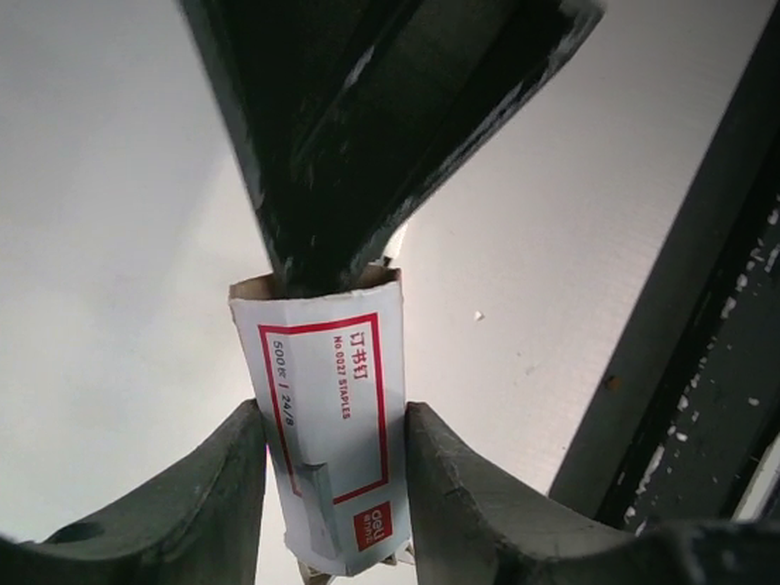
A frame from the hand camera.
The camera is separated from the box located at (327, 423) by 12.9 centimetres.
